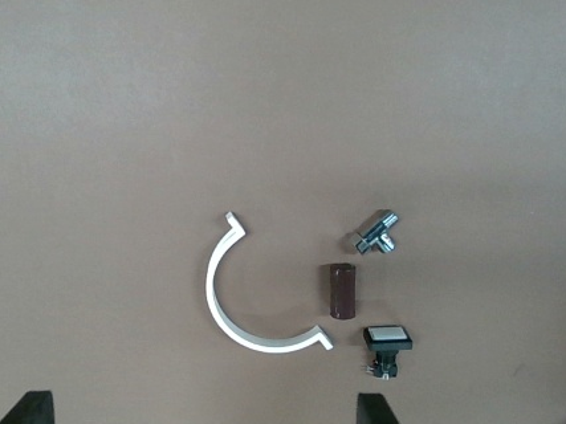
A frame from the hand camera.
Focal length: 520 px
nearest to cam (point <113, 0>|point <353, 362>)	Point <113, 0>
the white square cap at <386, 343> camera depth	23.7 in
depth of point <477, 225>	24.5 in
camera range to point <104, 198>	22.6 in
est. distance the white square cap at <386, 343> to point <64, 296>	15.1 in
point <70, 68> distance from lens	21.5 in
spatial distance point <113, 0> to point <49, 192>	8.8 in
